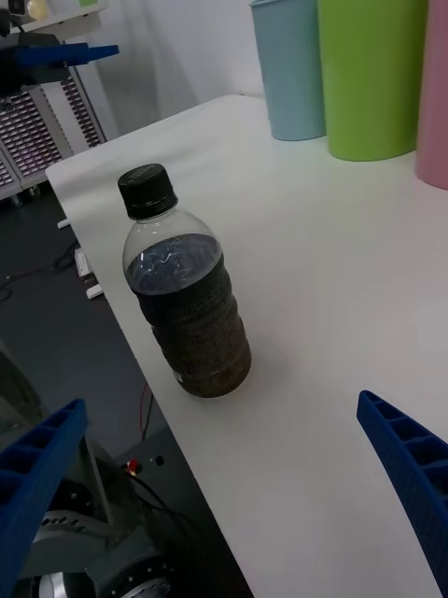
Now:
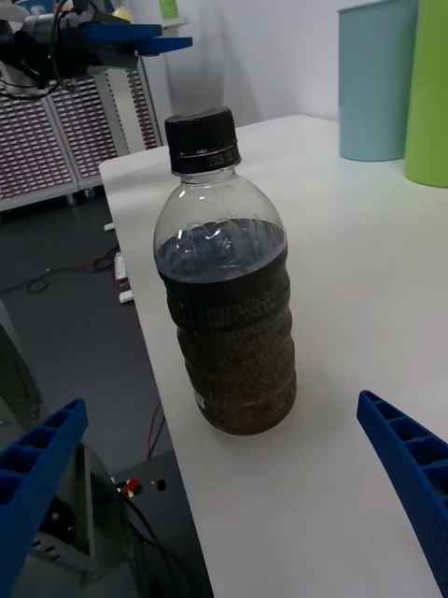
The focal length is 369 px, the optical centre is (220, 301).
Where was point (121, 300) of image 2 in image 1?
[89, 296]
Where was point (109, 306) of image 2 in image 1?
[78, 303]
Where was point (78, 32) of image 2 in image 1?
[8, 57]
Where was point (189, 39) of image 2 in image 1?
[116, 47]
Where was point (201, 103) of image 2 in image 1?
[134, 86]
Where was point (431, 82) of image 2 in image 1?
[336, 71]
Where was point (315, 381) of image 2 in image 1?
[266, 347]
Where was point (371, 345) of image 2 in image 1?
[306, 311]
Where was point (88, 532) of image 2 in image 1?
[103, 505]
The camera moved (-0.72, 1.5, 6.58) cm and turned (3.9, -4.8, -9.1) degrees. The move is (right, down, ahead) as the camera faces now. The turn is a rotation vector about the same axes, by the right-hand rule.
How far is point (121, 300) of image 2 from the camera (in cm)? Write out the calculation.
In image 1: (89, 296)
Lens distortion: small
Corrected for the turn = (89, 296) rotated by (-3.9, 4.8, 9.1) degrees = (123, 303)
Parallax in y = 303 − 300 = 3 px, too small to triangulate
Depth ≈ 193.8 cm
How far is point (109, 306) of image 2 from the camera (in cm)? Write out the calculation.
In image 1: (78, 303)
Lens distortion: small
Corrected for the turn = (78, 303) rotated by (-3.9, 4.8, 9.1) degrees = (112, 308)
Parallax in x = 112 − 109 = 3 px, too small to triangulate
Depth ≈ 192.9 cm
